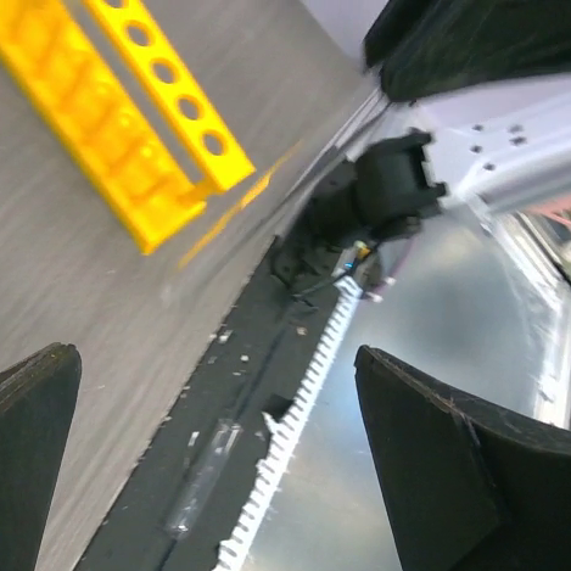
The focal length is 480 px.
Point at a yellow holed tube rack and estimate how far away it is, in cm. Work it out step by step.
Location: (35, 35)
Edges: (56, 132), (171, 47)
Apparent size = √((171 − 56)² + (132 − 47)²) = 143 px
Physical size ≈ 11.4 cm
Depth = focal length × physical size / apparent size = 480 × 11.4 / 143 = 38.3 cm
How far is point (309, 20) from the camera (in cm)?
61.2
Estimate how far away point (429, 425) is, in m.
0.097
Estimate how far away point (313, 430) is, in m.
0.473
